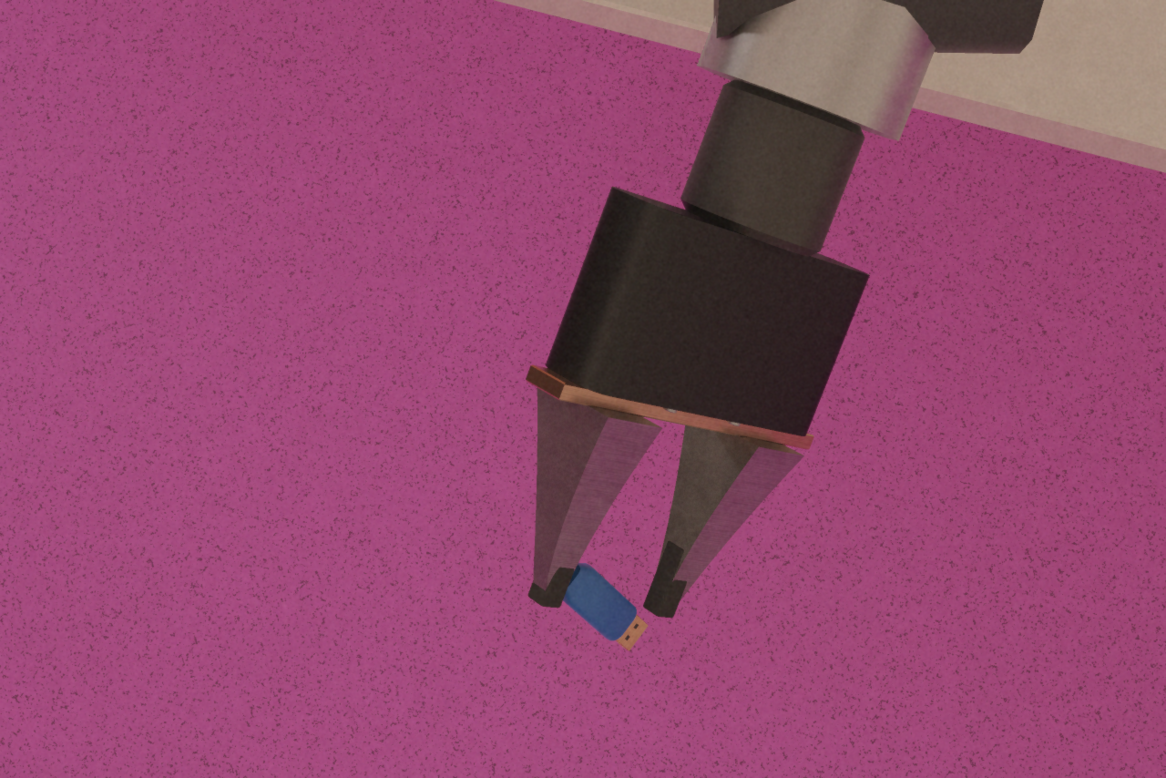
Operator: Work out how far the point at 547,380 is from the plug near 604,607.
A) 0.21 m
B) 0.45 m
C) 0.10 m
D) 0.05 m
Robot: C) 0.10 m
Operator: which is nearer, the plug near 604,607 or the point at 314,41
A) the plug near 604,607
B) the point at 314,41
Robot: A) the plug near 604,607
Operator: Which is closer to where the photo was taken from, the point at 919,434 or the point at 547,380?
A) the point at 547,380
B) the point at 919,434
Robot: A) the point at 547,380
